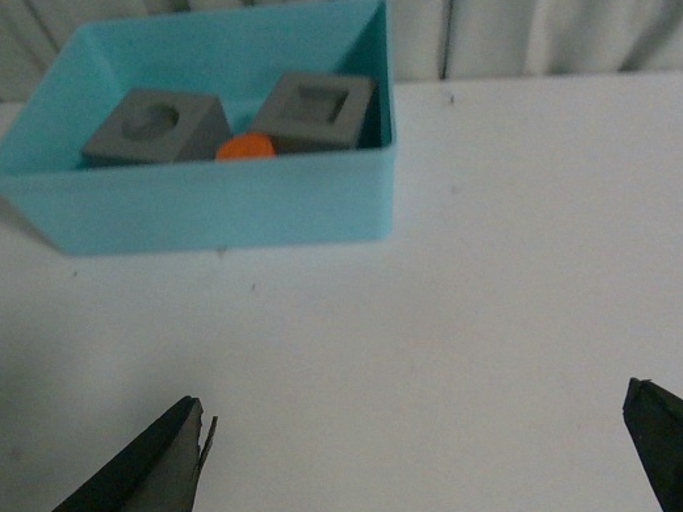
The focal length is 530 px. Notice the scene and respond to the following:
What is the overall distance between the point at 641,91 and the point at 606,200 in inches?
6.61

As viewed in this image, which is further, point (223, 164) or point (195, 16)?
point (195, 16)

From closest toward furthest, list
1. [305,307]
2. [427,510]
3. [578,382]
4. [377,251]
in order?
[427,510] < [578,382] < [305,307] < [377,251]

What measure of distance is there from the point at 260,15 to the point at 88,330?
0.34m

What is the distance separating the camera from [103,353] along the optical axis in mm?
407

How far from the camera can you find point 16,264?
476 millimetres

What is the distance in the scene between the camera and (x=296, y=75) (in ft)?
1.55

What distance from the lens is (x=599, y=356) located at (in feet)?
1.20

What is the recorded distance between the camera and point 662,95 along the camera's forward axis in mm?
536

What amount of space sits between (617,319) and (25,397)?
0.45m

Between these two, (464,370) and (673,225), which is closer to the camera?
(464,370)

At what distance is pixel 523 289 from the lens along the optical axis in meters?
0.41

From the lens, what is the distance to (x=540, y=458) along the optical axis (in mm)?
325

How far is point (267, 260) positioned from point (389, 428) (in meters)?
0.18

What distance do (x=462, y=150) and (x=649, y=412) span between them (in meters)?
0.45

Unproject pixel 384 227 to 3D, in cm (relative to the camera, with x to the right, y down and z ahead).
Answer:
(3.5, -2.3, 43.1)

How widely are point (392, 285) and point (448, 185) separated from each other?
124mm

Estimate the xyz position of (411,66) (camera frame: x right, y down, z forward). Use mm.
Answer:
(77, -207, 581)

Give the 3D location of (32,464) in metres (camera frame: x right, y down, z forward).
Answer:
(-0.215, 0.145, 0.357)

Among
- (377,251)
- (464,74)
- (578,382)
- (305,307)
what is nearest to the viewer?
(578,382)

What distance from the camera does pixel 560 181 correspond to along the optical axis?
0.48m

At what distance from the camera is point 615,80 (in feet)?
1.83

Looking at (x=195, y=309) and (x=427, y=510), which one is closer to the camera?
(x=427, y=510)
